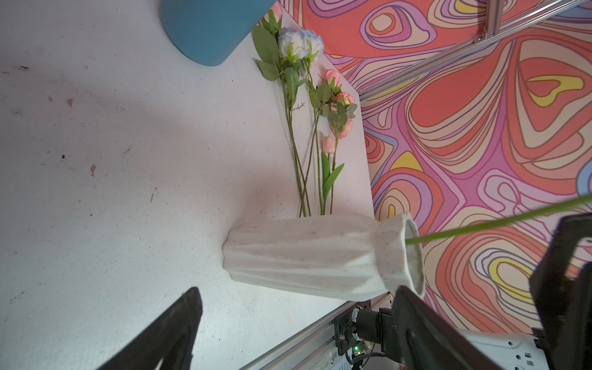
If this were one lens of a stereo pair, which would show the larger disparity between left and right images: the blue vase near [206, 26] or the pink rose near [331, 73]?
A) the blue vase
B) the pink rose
A
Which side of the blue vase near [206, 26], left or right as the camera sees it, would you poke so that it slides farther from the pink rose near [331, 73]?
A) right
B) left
A
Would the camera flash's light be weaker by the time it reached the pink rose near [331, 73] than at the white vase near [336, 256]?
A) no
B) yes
B
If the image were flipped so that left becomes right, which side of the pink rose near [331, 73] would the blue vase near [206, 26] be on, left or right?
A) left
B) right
B
